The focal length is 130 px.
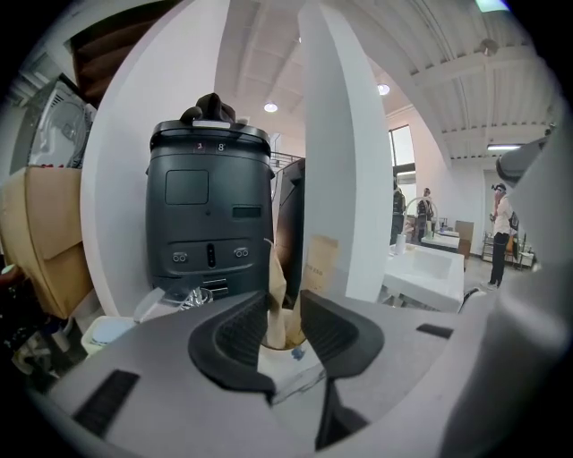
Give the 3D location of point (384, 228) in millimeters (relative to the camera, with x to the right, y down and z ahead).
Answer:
(296, 3, 356)

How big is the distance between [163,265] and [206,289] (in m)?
0.189

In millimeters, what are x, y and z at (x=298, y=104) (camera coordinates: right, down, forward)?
(526, -5277, 4565)

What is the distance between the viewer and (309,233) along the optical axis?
0.488 meters

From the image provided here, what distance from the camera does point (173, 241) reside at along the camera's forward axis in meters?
0.398

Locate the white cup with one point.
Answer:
(289,368)

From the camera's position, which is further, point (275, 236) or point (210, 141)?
point (275, 236)

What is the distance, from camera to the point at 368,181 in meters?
0.301

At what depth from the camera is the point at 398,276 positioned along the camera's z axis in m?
0.378

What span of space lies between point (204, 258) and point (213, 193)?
0.789 feet

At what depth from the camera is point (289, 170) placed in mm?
830

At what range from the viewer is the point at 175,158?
14.40 inches

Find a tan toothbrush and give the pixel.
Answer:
(276, 301)

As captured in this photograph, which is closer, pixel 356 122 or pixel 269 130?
pixel 356 122

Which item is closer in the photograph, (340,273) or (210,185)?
(340,273)

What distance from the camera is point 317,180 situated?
0.425 m

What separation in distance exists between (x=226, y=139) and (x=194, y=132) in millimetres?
117

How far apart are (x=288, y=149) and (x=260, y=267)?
6546 mm

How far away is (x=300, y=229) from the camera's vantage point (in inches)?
29.69
